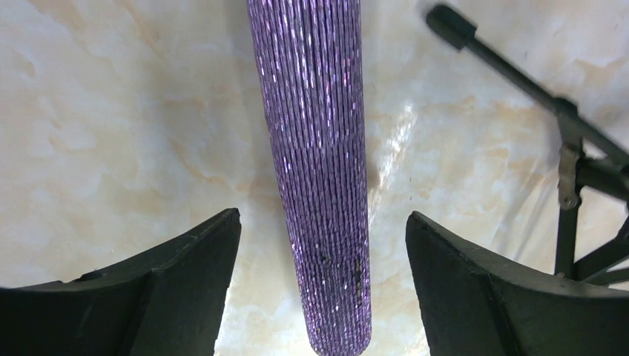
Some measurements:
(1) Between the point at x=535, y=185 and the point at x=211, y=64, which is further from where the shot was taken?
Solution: The point at x=535, y=185
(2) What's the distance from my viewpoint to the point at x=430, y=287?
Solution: 114 millimeters
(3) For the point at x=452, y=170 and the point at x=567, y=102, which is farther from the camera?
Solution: The point at x=452, y=170
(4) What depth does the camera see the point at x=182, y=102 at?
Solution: 145 millimeters
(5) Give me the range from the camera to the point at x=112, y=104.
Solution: 142 millimeters
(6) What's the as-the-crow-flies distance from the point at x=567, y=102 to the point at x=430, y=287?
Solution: 93 millimeters
